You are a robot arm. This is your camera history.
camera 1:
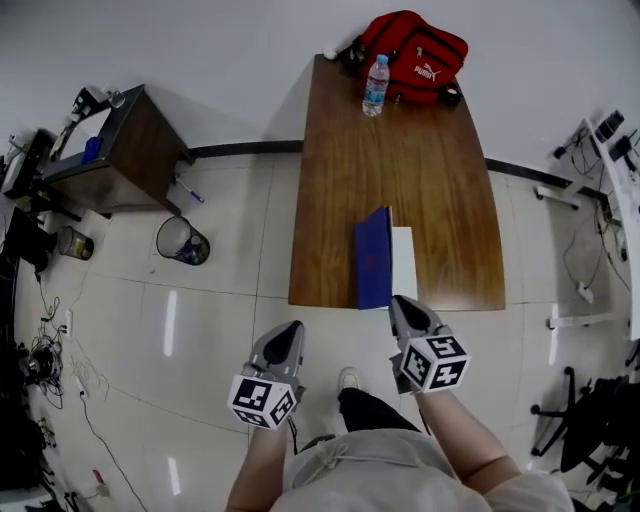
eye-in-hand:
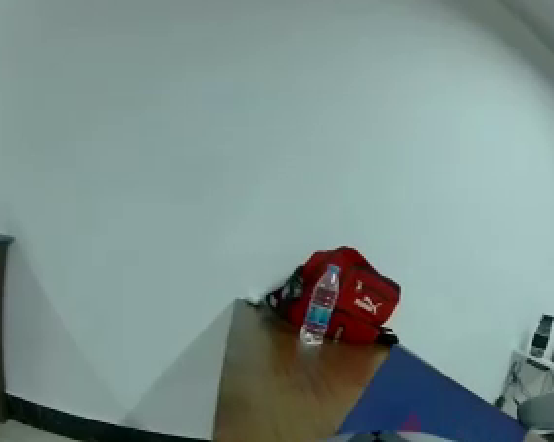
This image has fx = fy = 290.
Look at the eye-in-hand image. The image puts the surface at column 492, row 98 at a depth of 122 centimetres.
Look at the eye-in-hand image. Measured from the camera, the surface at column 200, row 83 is 108 centimetres away.
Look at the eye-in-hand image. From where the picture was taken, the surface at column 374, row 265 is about 110 centimetres away.
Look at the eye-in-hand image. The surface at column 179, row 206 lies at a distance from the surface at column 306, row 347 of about 65 centimetres.
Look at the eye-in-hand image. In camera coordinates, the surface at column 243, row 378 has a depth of 46 centimetres.
